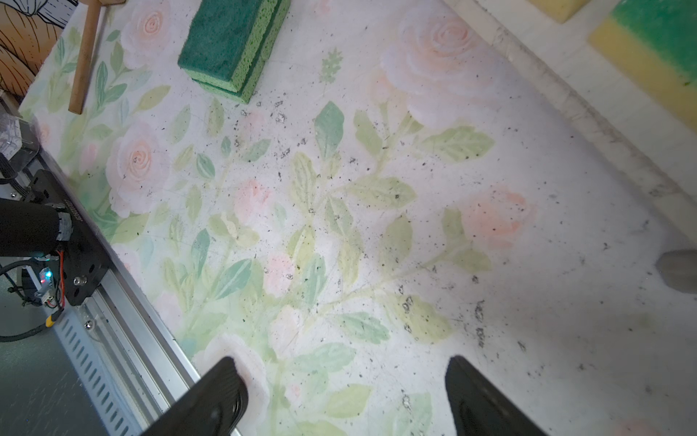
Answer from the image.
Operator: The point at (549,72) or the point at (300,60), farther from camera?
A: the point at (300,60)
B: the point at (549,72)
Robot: A: the point at (300,60)
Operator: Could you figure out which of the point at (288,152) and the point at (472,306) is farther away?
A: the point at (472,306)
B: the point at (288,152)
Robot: B: the point at (288,152)
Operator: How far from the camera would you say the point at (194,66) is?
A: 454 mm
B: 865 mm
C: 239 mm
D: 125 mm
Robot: C: 239 mm
